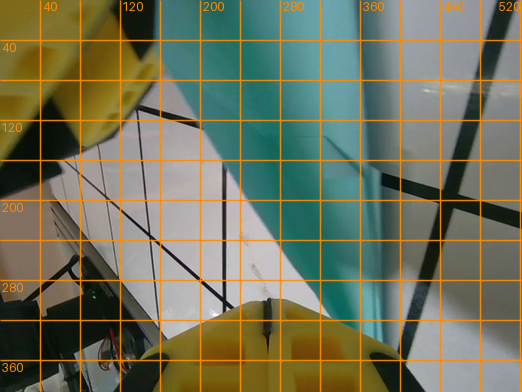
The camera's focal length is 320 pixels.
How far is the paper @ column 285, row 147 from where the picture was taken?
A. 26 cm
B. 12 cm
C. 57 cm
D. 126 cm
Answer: B. 12 cm
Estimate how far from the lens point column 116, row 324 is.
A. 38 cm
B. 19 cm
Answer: A. 38 cm
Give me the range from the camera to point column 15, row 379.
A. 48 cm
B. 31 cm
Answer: B. 31 cm
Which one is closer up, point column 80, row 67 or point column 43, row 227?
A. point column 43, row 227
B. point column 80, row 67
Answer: B. point column 80, row 67
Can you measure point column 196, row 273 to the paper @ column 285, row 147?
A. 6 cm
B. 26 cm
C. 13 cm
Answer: C. 13 cm
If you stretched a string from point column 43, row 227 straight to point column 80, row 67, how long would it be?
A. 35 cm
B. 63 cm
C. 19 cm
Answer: B. 63 cm
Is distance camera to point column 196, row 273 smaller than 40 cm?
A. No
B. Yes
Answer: B. Yes
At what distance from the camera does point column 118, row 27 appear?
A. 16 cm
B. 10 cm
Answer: B. 10 cm
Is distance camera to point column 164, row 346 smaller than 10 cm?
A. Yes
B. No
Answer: A. Yes
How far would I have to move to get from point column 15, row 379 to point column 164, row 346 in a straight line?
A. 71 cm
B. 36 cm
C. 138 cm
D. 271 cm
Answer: B. 36 cm
